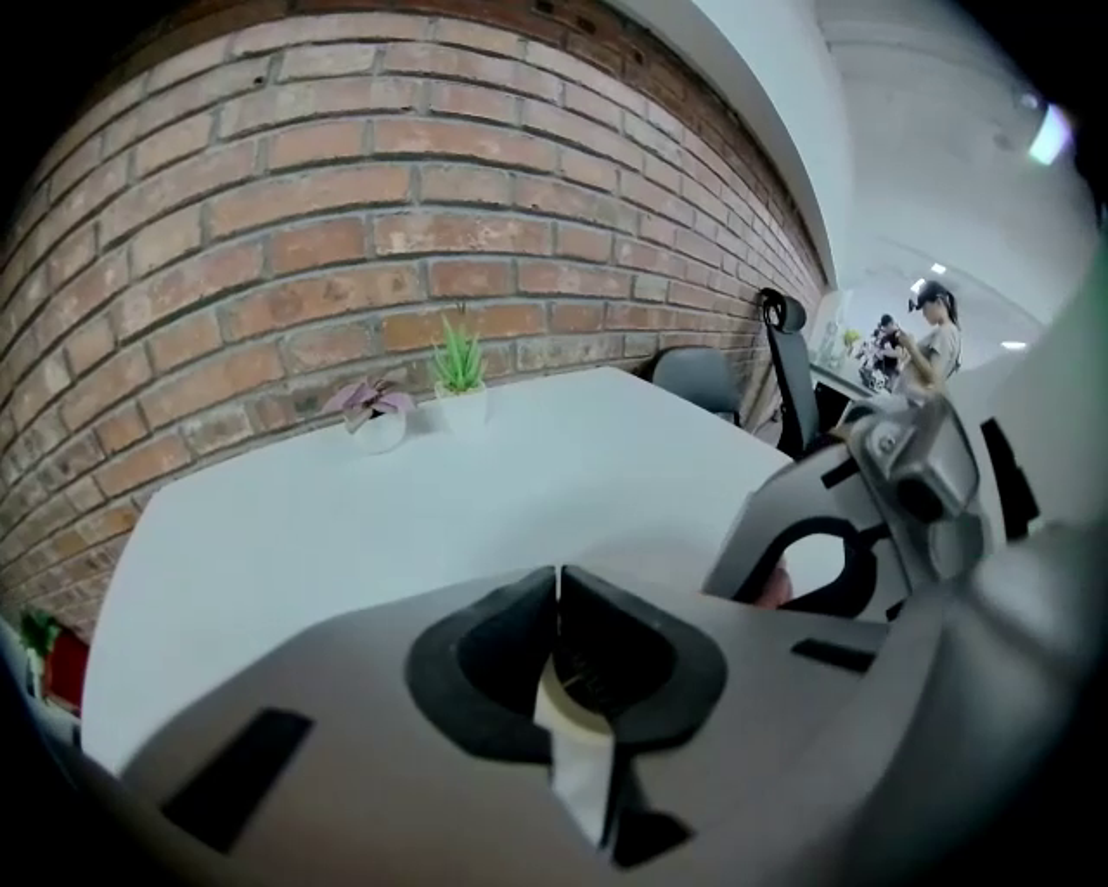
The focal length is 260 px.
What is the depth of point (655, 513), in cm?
20.1
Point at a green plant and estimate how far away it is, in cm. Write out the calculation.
Pixel: (459, 364)
Edge pixels: (455, 394), (463, 328)
Size in pixels = sqrt((463 - 455)^2 + (394 - 328)^2) = 66 px
Actual size ≈ 6.8 cm
Distance from the camera = focal length * actual size / size in pixels = 260 * 6.8 / 66 = 26.8 cm
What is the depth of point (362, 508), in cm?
18.2
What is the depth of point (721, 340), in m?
0.741
